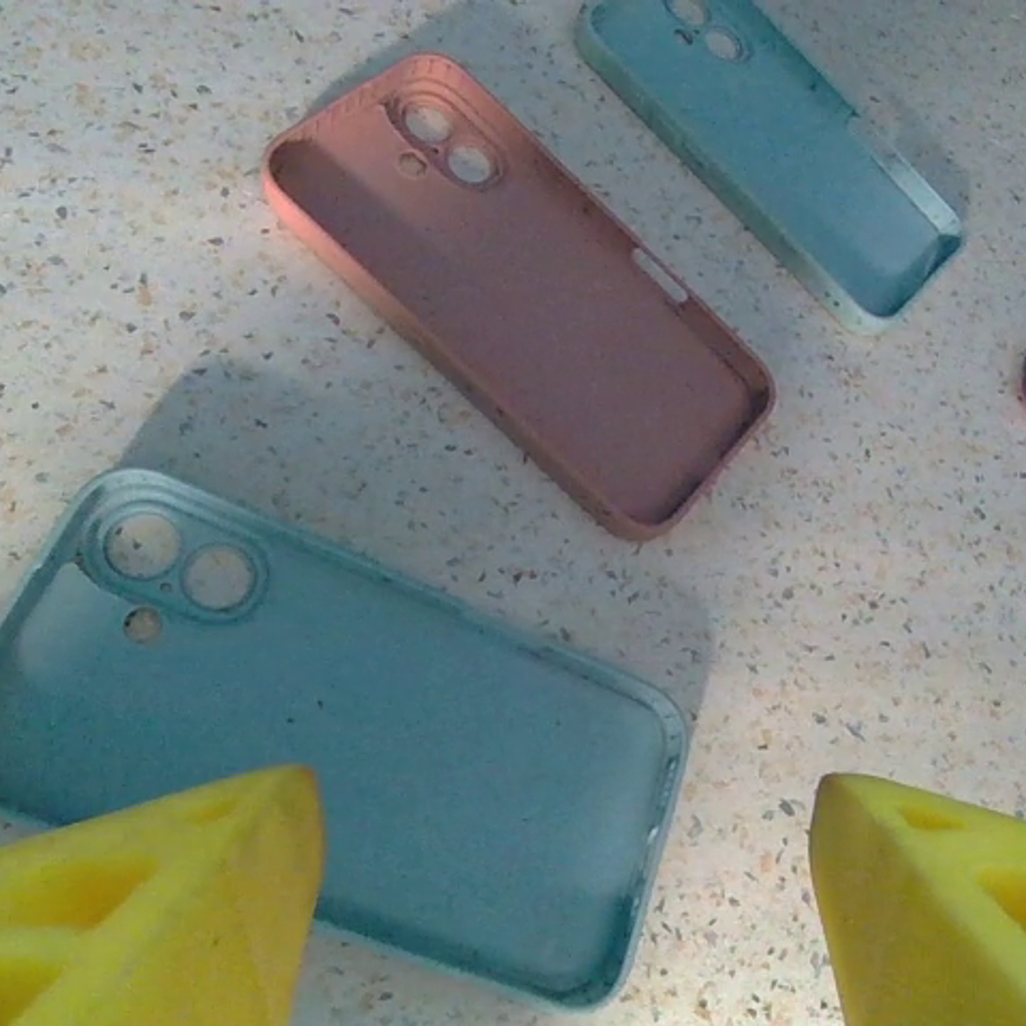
| the pink case at (514, 289) actual length | 15.2 centimeters |
| proximity winner the teal case at (321, 749) vs the pale blue case at (779, 150) | The teal case |
| the pink case at (514, 289) depth (from camera) | 24.0 centimeters |
| distance between the teal case at (321, 749) and the pale blue case at (779, 150) | 25.1 centimeters |
